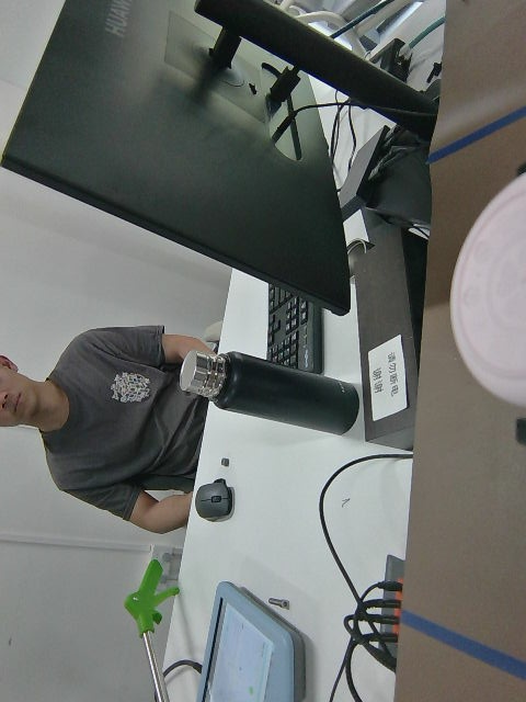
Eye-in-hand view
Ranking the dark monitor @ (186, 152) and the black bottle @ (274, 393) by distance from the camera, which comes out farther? the black bottle
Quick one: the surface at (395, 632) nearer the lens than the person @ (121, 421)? yes
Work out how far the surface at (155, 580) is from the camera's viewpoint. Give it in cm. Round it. 96 cm
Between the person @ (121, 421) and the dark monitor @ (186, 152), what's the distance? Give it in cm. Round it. 102 cm
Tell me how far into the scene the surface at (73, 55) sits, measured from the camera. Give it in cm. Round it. 43 cm
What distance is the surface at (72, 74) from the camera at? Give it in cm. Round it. 41 cm
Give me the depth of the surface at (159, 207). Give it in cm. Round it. 39 cm
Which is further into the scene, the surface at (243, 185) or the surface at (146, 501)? the surface at (146, 501)
